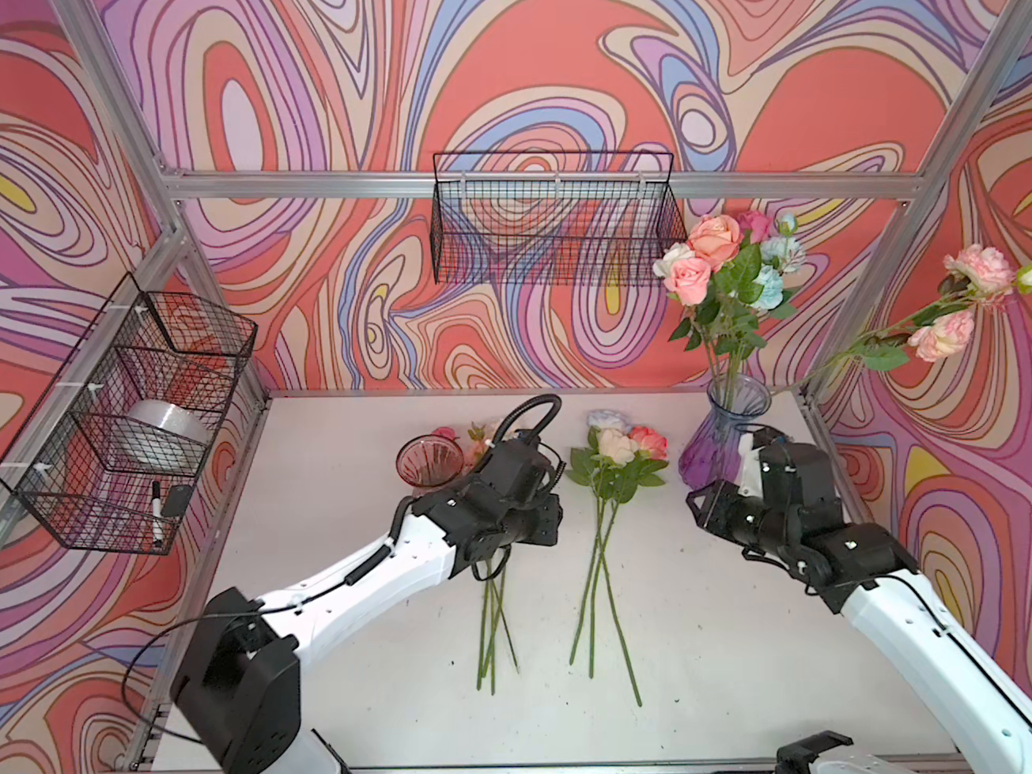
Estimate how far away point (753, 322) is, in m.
0.851
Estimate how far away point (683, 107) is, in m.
0.873
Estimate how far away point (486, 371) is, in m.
1.246
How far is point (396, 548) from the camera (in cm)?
53.6
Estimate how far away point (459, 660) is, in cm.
87.4
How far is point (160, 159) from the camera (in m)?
0.880
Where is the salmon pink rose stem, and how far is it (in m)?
(715, 239), 0.779 m
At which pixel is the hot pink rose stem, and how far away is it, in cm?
(757, 226), 88.1 cm
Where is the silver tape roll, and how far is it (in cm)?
(156, 420), 74.9 cm
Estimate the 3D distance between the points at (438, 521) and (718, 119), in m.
0.757
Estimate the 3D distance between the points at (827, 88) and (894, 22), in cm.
10.1
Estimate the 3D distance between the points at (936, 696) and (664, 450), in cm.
67.3
